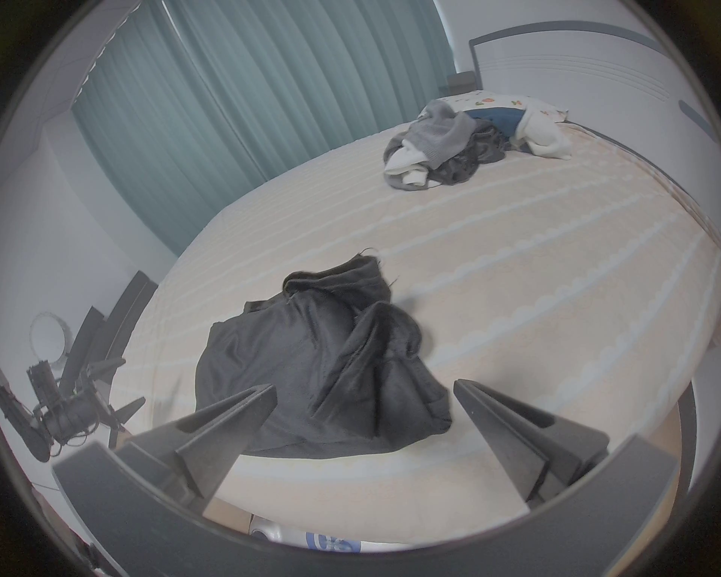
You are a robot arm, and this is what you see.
**Tell me the distance from the camera to the surface at x=346, y=260.**
28.4 centimetres

**For this image, determine the depth of the surface at x=486, y=412.**
6.2 centimetres

**Compute the depth of the surface at x=250, y=195 in camera coordinates.**
106.8 centimetres

**How much farther into the scene does the surface at x=204, y=327 lie than the surface at x=406, y=407?**
18.7 centimetres

**The surface at x=440, y=200 — depth?**
30.0 centimetres

**Where along the depth axis is the surface at x=276, y=162, counting from the camera?**
132.7 centimetres

